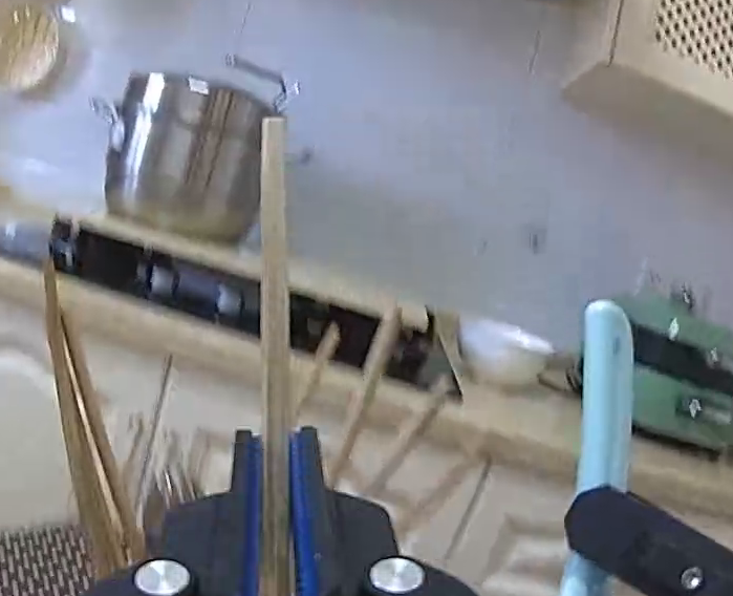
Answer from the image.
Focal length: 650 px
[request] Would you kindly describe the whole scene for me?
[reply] This is a tilted view of a kitchen counter, with a large metal pot near a black stove and a green object over to the right. In the foreground, a black and blue gripper holds a wooden stick upright. More wooden sticks and a light blue rod-like object can be seen around it.
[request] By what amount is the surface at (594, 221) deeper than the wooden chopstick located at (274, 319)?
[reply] around 1.13 meters
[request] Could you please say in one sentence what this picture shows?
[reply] A gripper holds a thin wooden stick in a kitchen, with a shiny metal pot and a stove on the counter behind it.
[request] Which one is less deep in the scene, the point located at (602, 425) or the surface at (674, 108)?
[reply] the point located at (602, 425)
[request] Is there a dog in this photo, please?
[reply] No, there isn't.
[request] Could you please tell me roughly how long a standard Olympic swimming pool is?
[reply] A standard Olympic swimming pool is 50 metres long.
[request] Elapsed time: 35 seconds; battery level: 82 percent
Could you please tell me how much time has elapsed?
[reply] The elapsed time is 35 seconds.
